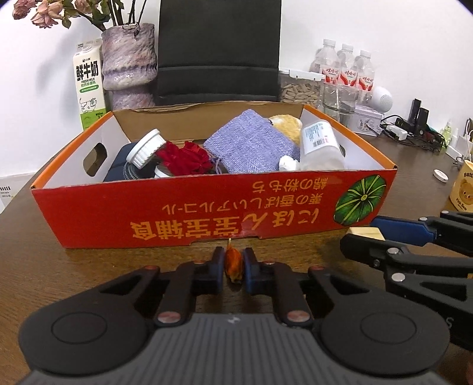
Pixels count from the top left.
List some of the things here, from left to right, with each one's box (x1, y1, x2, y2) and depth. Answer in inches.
1. red cardboard box: [31, 102, 396, 248]; 5.5 in
2. milk carton: [73, 39, 107, 130]; 14.0 in
3. textured gray vase: [102, 23, 157, 110]; 14.1 in
4. white ribbed cap: [126, 129, 166, 169]; 7.0 in
5. white round lid: [155, 165, 172, 179]; 7.7 in
6. red fabric flower: [156, 141, 212, 176]; 7.6 in
7. blue cloth: [203, 110, 300, 174]; 9.1 in
8. clear plastic food container: [279, 69, 325, 108]; 17.0 in
9. white plastic bottle: [299, 120, 346, 170]; 7.4 in
10. white plastic bottle: [310, 39, 340, 84]; 17.7 in
11. white plastic bottle: [337, 44, 358, 87]; 18.3 in
12. white plastic bottle: [355, 50, 375, 91]; 17.9 in

